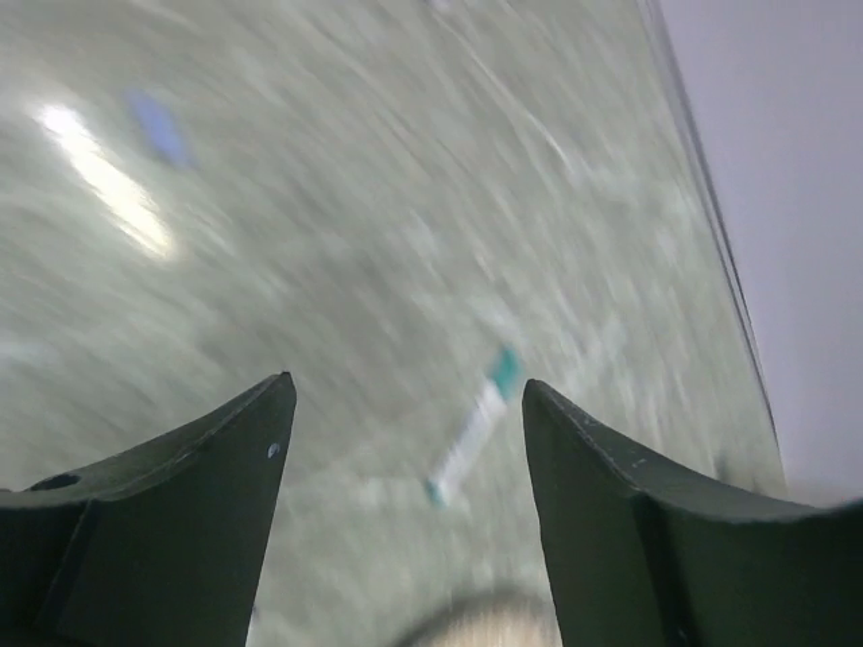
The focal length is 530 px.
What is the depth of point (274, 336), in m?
0.314
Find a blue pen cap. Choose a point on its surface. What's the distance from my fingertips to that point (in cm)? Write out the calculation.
Where the fingertips would meet: at (408, 389), depth ≈ 14.9 cm
Blue pen cap: at (504, 374), depth ≈ 42.1 cm
Ahead = object depth - fingertip depth = 42.1 - 14.9 = 27.2 cm
Right of the fingertips ≈ 6.6 cm
Down from the fingertips ≈ 2.0 cm
Straight-line distance = sqrt(ahead^2 + right^2 + down^2) = sqrt(27.2^2 + 6.6^2 + 2.0^2) = 28.1 cm
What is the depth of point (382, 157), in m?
0.344
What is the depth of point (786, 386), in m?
0.685
